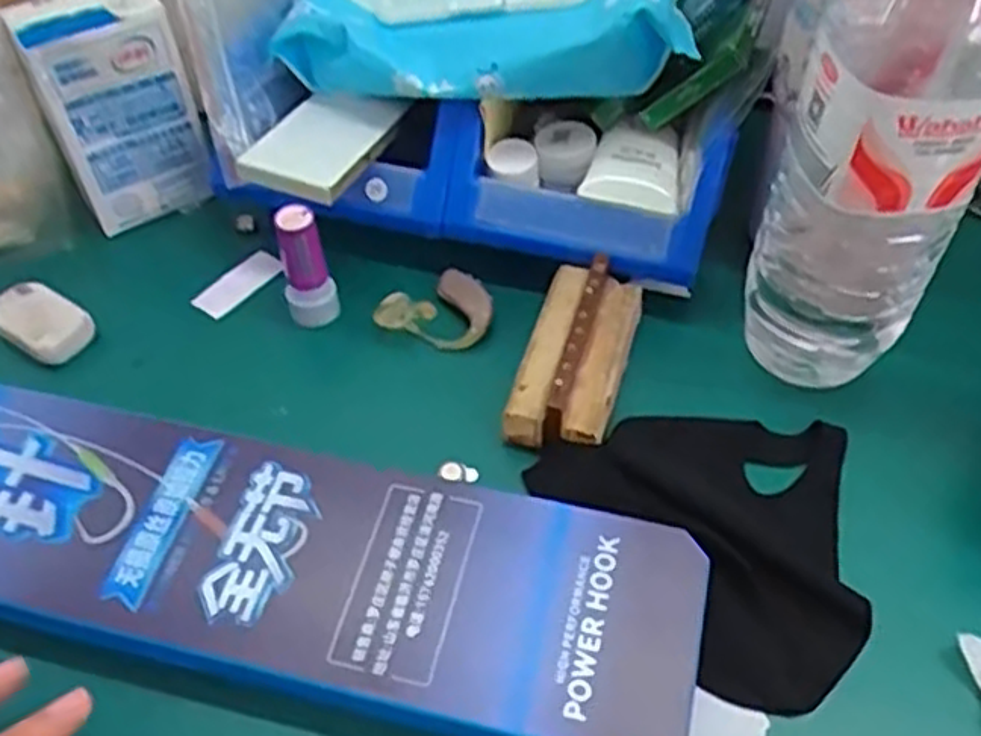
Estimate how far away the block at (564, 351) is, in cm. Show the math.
Opposite edges: (599, 254), (535, 449)
Actual span ≈ 8.9 cm
Span in the image = √((599 − 535)² + (449 − 254)²) = 205 px
Focal length ≈ 910 px
Distance from the camera = focal length × actual span / span in the image = 910 × 8.9 / 205 = 39.5 cm
